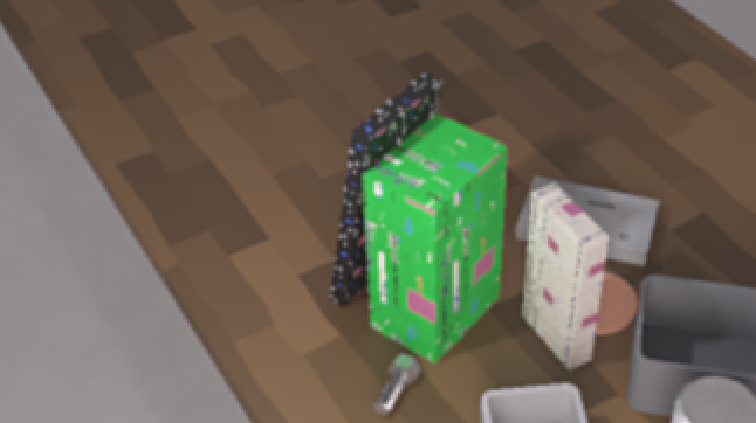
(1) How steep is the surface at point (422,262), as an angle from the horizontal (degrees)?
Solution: 90
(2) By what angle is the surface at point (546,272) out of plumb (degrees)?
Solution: 0
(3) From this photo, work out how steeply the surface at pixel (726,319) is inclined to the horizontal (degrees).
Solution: 90
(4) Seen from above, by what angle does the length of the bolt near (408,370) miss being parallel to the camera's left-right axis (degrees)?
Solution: 64
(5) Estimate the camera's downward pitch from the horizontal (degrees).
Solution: 43
